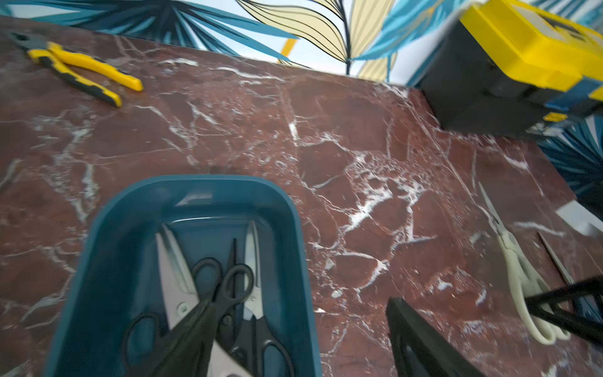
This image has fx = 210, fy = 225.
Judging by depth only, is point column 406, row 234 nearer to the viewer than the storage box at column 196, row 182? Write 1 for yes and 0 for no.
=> 0
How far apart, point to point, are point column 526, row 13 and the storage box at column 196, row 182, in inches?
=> ~23 in.
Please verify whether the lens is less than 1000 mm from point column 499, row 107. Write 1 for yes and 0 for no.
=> 1
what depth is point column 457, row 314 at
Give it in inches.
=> ~11 in.
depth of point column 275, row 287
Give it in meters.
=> ~0.23 m.
